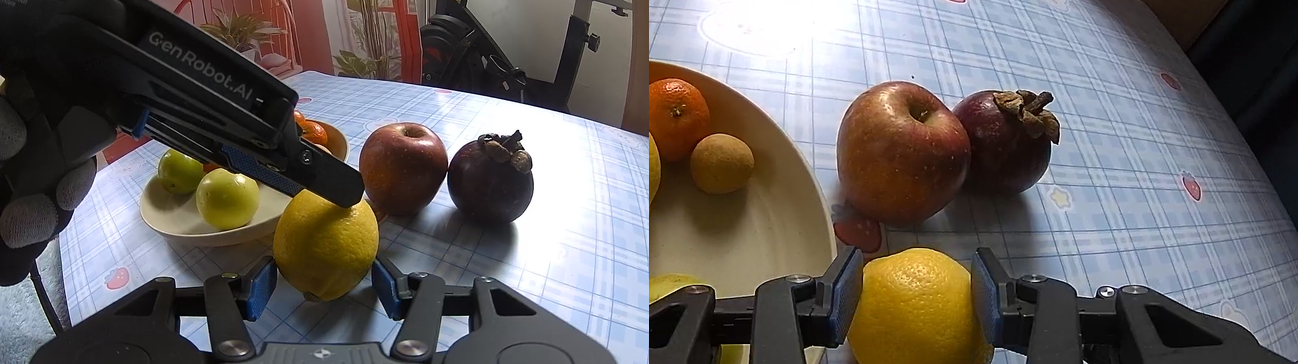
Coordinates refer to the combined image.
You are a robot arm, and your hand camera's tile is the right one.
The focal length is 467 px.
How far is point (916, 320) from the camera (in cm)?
13.4
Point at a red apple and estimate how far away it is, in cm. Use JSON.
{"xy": [900, 150], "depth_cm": 19.2}
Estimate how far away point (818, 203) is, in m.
0.19
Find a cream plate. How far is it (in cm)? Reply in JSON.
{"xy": [708, 256], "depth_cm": 18.2}
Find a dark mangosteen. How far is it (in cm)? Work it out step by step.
Position in the image: (1006, 145)
Endpoints: (1002, 91), (1018, 193)
Size in the image = sqrt((1018 - 1002)**2 + (193 - 91)**2) = 103 px
Actual size ~ 5.5 cm
Distance from the camera = focal length * actual size / size in the image = 467 * 5.5 / 103 = 24.9 cm
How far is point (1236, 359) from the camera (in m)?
0.06
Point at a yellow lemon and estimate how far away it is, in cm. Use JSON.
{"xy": [918, 319], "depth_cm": 13.5}
